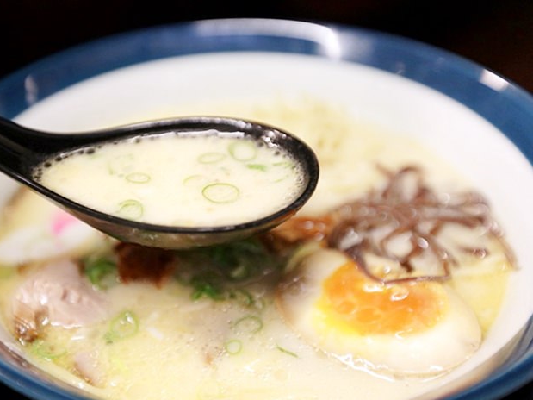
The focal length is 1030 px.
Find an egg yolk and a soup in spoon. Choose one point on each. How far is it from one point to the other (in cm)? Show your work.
Egg yolk: pixel (379, 303), depth ≈ 26.3 cm
Soup in spoon: pixel (179, 180), depth ≈ 28.0 cm
Offset across the image ≈ 6.0 cm
Depth offset = 28.0 - 26.3 = 1.7 cm
Total distance = sqrt(offset across the image^2 + depth offset^2) = sqrt(6.0^2 + 1.7^2) = 6.2 cm
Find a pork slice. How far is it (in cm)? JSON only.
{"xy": [56, 300], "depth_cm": 27.1}
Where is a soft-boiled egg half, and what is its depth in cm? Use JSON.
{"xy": [377, 317], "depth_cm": 26.0}
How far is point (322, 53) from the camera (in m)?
0.346
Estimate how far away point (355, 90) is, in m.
0.341
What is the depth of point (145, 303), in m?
0.276
